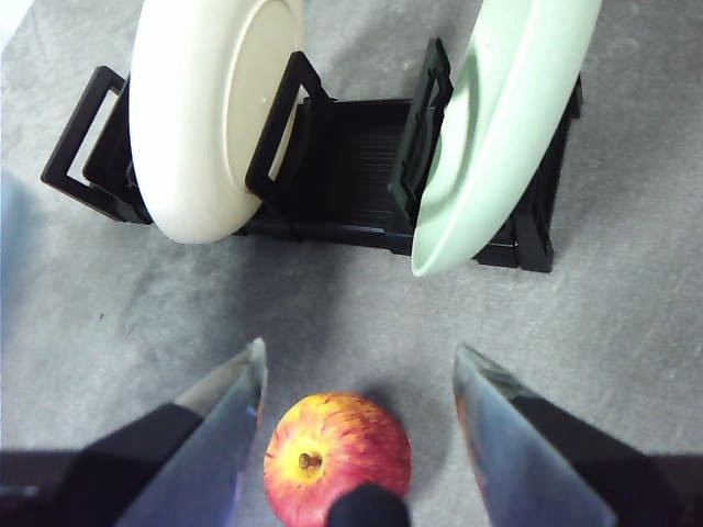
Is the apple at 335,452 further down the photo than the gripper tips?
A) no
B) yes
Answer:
B
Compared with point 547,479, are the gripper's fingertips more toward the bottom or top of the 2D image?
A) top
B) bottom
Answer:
A
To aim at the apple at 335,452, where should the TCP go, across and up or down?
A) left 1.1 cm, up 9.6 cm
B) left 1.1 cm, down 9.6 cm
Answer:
B
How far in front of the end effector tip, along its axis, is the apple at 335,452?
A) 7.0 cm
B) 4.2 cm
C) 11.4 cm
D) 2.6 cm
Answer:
A
